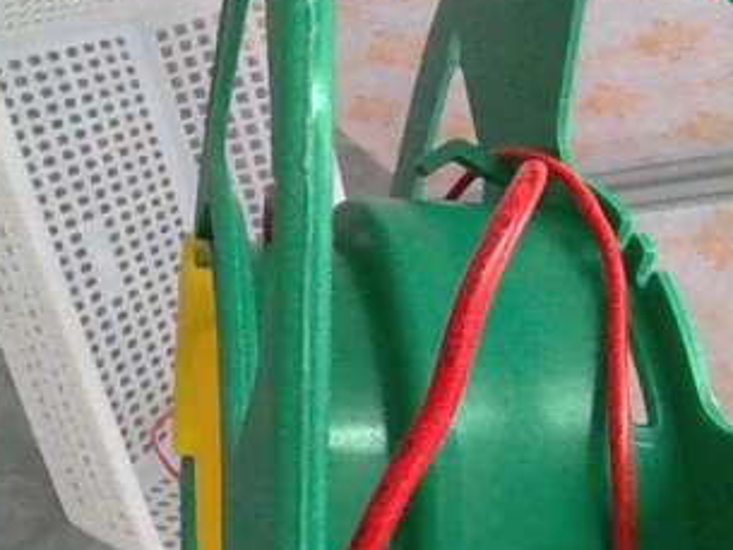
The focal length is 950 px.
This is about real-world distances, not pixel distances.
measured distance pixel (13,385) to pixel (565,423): 455 mm.
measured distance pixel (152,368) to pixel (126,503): 163 mm.
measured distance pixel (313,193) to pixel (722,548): 91 mm.
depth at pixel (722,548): 123 mm.
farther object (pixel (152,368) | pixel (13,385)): Pixel (152,368).
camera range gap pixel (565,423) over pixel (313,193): 67 mm.
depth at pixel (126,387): 587 mm.
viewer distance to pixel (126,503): 457 mm.
